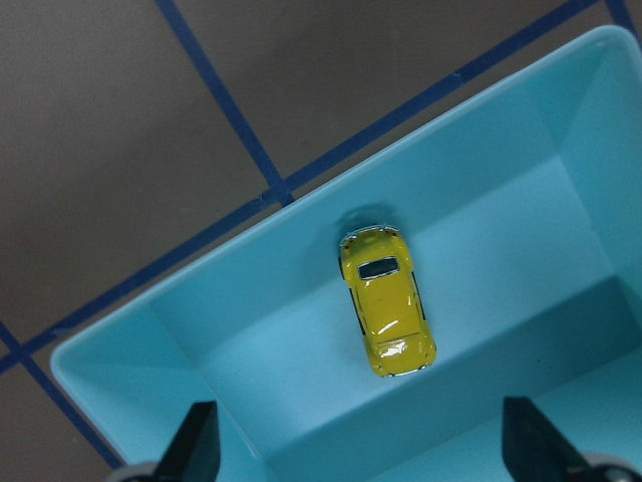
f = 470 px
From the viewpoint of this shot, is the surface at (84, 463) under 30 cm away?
no
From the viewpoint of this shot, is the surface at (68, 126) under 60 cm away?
yes
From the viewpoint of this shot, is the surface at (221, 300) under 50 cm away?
yes
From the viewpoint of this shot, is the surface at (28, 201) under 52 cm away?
yes
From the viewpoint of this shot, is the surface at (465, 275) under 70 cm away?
yes
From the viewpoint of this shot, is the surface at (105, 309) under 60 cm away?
yes
